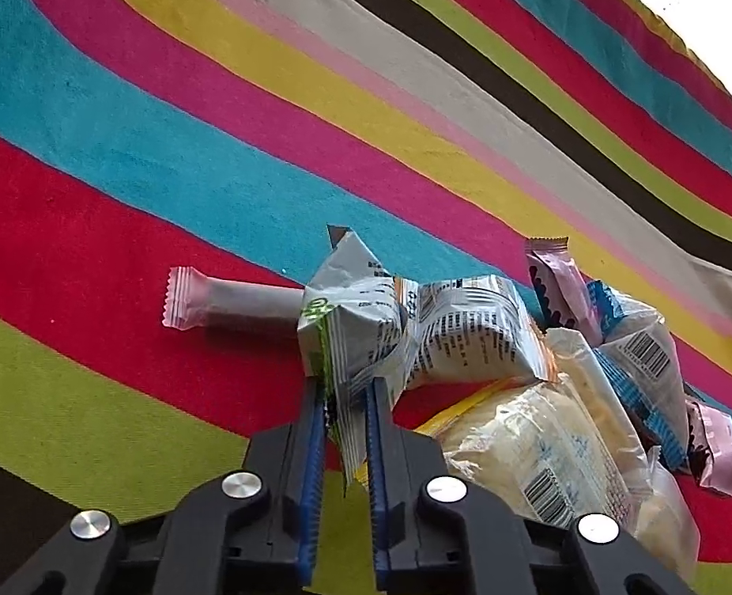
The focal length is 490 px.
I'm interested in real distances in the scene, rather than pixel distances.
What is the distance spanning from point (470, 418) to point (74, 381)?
0.420 ft

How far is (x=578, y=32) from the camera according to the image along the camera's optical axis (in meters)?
0.43

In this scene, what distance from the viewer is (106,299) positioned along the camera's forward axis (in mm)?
151

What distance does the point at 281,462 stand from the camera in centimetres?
8.8

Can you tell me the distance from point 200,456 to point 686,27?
0.67 meters

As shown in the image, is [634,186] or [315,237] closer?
[315,237]

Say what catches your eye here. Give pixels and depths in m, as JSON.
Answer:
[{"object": "green logo", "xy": [352, 325], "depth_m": 0.123}, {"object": "pink-ended bar", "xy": [229, 299], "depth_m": 0.162}, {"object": "striped tablecloth", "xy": [31, 159], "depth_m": 0.161}]

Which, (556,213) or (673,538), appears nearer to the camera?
(673,538)

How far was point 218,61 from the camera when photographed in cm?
23.6

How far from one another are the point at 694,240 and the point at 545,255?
31.7cm

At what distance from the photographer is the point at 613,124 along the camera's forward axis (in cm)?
43.3

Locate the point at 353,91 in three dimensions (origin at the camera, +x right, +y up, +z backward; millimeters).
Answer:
(-7, 125, -277)

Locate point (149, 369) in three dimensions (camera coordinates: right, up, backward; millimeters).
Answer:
(-70, -24, -147)

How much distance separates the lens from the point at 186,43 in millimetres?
228

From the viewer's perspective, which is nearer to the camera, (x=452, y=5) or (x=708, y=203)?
(x=452, y=5)

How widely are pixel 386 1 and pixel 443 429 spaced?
1.052 ft

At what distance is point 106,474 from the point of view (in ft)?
0.40

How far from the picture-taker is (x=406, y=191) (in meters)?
0.26
